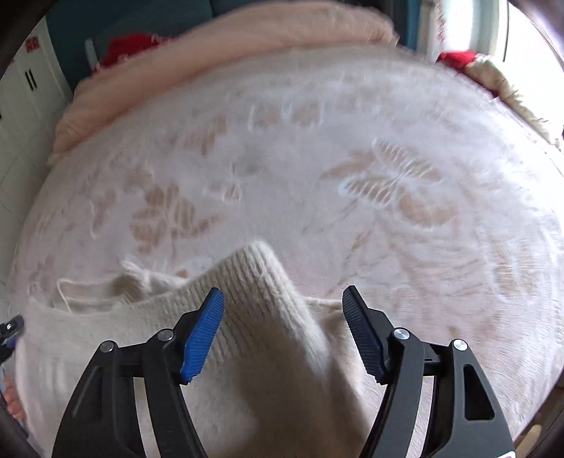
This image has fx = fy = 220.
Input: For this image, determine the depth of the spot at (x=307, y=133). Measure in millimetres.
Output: 286
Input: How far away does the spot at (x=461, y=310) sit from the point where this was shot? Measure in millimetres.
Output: 136
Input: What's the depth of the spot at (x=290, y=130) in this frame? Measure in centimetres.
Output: 29.4
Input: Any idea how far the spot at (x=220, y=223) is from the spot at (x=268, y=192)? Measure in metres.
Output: 0.061
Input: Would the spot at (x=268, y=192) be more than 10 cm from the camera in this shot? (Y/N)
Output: Y
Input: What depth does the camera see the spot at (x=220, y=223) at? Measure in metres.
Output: 0.216
